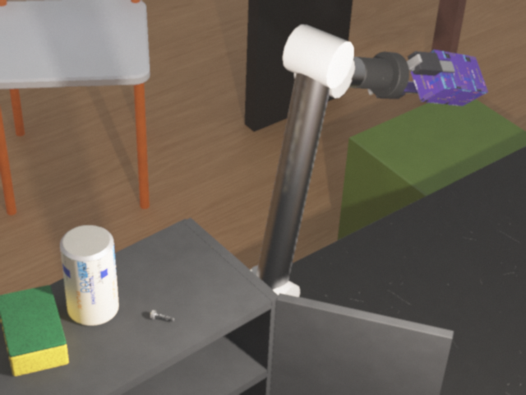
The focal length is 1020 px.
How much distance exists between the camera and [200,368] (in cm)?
146.3

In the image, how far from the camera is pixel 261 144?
3228 mm

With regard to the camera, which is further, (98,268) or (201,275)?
(201,275)

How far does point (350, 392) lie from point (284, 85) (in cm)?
189.5

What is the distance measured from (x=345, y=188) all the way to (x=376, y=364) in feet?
4.374

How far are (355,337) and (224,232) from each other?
1.540 meters

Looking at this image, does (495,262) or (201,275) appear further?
(495,262)

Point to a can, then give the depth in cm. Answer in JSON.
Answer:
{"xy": [89, 275], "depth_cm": 126.5}

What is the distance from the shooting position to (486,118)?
2.696 meters

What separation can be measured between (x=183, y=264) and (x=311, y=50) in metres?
0.344

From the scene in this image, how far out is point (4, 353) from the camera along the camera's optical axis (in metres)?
1.286

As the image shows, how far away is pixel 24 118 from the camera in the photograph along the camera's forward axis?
3.288 m

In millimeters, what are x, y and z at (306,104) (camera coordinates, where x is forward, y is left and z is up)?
(1445, -61, 132)

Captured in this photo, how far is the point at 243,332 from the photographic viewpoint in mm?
1476

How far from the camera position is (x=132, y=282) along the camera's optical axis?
139.1 cm

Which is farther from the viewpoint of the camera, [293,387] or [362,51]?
[362,51]

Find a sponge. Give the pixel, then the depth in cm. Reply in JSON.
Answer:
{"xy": [32, 330], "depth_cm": 126.3}

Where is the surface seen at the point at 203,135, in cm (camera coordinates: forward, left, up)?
(325.3, 19.0, 19.8)

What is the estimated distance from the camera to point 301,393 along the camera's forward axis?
1485 mm
